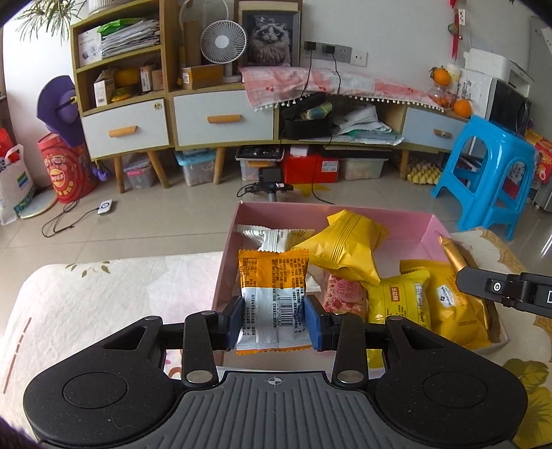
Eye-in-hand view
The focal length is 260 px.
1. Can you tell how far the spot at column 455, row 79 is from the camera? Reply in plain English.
From where the picture was taken, the spot at column 455, row 79 is about 0.92 metres away.
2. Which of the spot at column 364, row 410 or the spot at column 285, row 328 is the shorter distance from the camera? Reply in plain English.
Of the spot at column 364, row 410 and the spot at column 285, row 328, the camera is closer to the spot at column 364, row 410.
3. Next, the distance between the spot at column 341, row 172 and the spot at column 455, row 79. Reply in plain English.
Between the spot at column 341, row 172 and the spot at column 455, row 79, the distance is 0.88 metres.
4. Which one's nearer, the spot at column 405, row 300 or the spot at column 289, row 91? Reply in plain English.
In the comparison between the spot at column 405, row 300 and the spot at column 289, row 91, the closer to the camera is the spot at column 405, row 300.
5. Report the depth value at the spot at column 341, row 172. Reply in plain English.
The z-distance from the camera to the spot at column 341, row 172 is 1.09 metres.
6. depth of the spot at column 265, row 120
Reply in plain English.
Looking through the camera, the spot at column 265, row 120 is about 0.86 metres away.
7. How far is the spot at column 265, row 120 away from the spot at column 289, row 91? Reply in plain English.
The spot at column 265, row 120 and the spot at column 289, row 91 are 0.14 metres apart.
